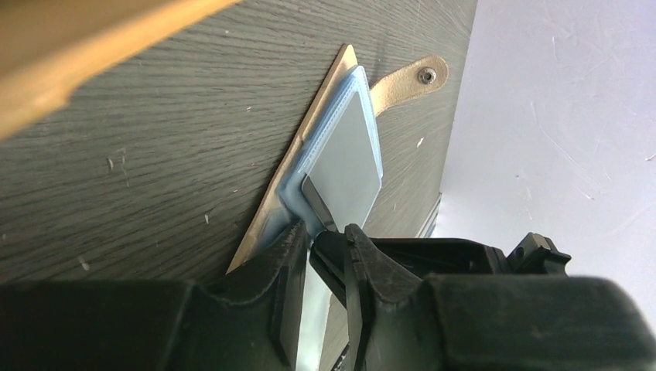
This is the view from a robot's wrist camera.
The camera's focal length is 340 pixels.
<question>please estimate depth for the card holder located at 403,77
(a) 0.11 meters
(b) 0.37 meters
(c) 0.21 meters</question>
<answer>c</answer>
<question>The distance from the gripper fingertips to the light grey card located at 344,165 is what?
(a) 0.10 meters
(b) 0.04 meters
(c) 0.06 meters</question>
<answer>b</answer>
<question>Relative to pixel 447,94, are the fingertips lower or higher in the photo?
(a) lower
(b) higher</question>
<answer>a</answer>
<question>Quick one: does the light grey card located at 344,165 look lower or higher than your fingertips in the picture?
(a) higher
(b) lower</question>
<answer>a</answer>
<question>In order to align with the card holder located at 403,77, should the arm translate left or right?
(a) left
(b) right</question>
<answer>b</answer>
